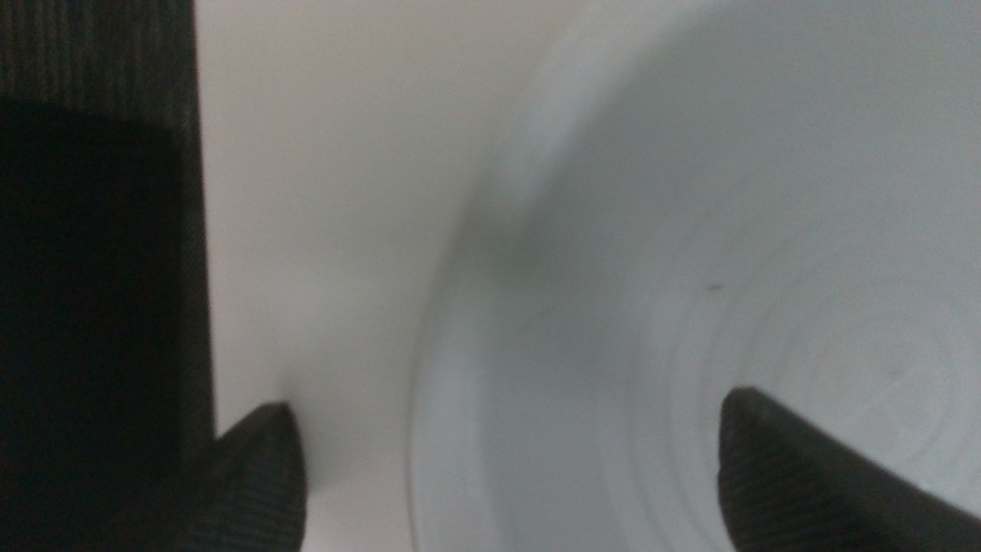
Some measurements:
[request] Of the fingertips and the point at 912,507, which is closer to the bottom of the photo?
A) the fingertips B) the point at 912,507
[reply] B
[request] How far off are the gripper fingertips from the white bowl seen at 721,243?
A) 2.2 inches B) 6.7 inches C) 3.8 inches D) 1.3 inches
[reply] A
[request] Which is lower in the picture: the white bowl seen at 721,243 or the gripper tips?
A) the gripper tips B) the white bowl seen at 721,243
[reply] A
